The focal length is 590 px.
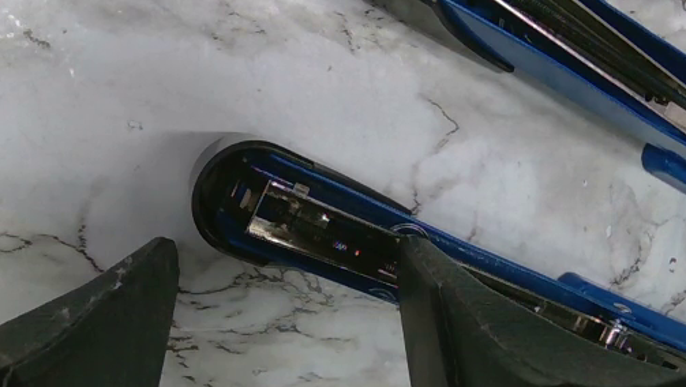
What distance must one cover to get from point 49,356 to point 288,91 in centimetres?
9.7

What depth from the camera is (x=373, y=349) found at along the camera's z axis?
0.615ft

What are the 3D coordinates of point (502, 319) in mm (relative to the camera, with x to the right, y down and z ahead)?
(24, 19, 92)

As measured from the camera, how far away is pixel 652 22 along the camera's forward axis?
202mm

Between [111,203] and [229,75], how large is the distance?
44mm

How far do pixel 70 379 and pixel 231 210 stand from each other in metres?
0.056

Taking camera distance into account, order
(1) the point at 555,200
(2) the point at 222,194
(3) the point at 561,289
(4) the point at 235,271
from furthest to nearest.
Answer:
(1) the point at 555,200 → (3) the point at 561,289 → (4) the point at 235,271 → (2) the point at 222,194

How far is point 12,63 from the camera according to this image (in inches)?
5.06

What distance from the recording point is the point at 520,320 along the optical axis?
92 millimetres

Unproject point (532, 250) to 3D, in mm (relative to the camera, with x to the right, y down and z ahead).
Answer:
(64, 19, 204)

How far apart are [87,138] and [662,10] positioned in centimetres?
18.8

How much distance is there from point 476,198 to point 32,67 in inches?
5.17

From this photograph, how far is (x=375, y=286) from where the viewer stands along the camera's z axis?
15.2 centimetres

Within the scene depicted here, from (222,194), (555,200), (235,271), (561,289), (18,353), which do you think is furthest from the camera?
(555,200)

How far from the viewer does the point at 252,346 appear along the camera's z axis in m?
0.170

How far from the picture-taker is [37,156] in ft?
0.444

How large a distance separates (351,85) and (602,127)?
9.6 centimetres

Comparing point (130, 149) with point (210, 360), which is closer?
point (130, 149)

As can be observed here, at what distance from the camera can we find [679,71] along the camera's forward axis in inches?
7.08

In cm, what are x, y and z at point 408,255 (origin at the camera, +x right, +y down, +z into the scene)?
(1.5, 1.4, 13.6)

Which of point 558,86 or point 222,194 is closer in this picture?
point 222,194

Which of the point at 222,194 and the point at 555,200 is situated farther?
the point at 555,200

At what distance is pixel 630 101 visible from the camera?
17.3 centimetres
